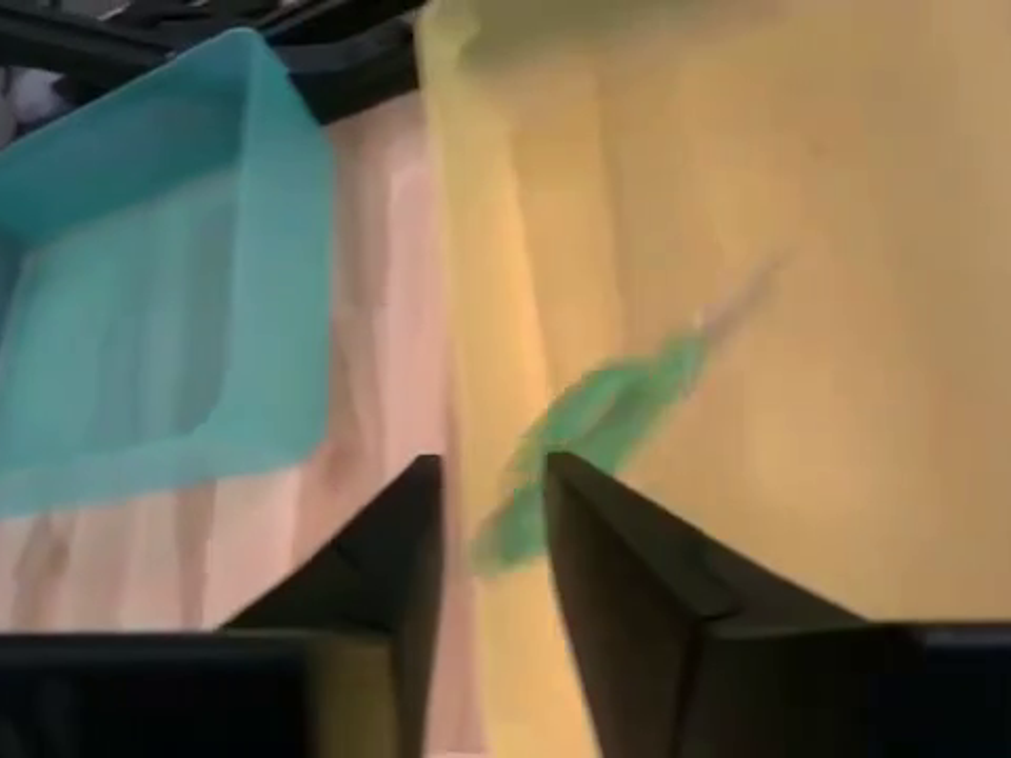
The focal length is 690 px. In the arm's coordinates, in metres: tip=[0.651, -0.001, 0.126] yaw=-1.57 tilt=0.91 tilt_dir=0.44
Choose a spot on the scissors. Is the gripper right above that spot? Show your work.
Scissors: at (603, 430)
Going straight down, the gripper lands at: (671, 584)
Gap right in the picture: about -0.013 m
Gap up in the picture: about 0.049 m
Picture right, in the arm's axes = (cos(yaw), sin(yaw)) = (cos(-1.57), sin(-1.57)) = (0.001, -1.000)
Picture up, in the arm's axes = (-sin(yaw), cos(yaw)) = (1.000, 0.001)
Move = gap right * picture right + gap up * picture up = -0.013 * (0.001, -1.000) + 0.049 * (1.000, 0.001) = (0.049, 0.013) m
New position = tip + move = (0.651, -0.001) + (0.049, 0.013) = (0.700, 0.012) m
Distance to move = sqrt(0.049^2 + 0.013^2) = 0.051 m
Lined up (within 0.02 m)? 0.051 >= 0.02, so no
